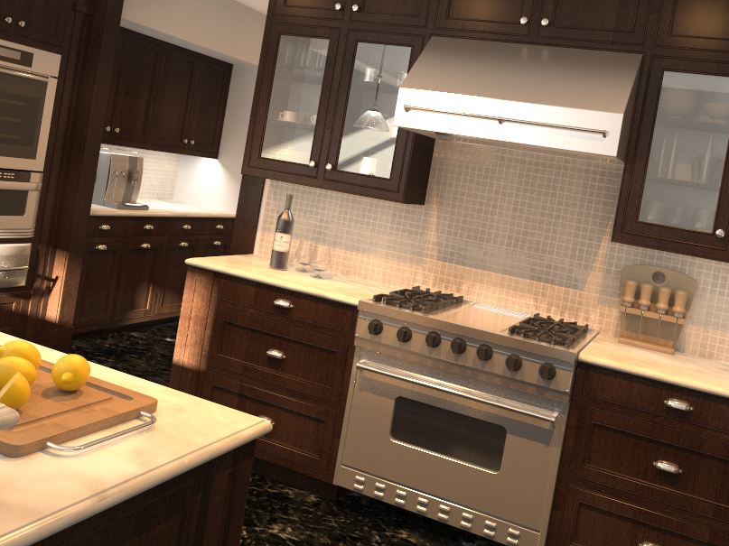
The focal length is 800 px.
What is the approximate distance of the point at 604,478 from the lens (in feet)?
10.3

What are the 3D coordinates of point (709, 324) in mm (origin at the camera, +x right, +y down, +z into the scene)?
(1480, 216, 3506)

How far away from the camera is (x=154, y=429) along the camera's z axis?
5.17 feet

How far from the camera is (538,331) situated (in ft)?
11.1

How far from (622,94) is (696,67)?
1.17 feet

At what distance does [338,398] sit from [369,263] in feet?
2.70

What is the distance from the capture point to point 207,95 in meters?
6.44

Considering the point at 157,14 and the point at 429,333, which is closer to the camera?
the point at 429,333

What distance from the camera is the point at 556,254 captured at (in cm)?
374

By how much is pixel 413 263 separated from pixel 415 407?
0.86 meters

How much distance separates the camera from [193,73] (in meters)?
6.20

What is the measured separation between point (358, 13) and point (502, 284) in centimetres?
148

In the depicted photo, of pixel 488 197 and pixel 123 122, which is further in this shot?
pixel 123 122

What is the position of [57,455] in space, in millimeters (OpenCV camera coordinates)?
(-520, 306, 1380)

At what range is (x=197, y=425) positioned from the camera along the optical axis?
1636mm

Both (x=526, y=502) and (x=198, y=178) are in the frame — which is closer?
(x=526, y=502)

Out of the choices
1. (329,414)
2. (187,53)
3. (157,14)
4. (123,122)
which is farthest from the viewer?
(187,53)

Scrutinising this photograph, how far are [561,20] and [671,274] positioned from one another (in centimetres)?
120

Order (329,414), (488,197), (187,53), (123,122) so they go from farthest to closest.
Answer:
(187,53)
(123,122)
(488,197)
(329,414)

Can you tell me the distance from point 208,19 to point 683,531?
14.8 feet

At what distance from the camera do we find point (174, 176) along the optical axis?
6928 millimetres

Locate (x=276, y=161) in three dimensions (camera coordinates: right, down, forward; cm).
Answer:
(-44, -56, 396)

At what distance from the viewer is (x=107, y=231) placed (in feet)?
17.4
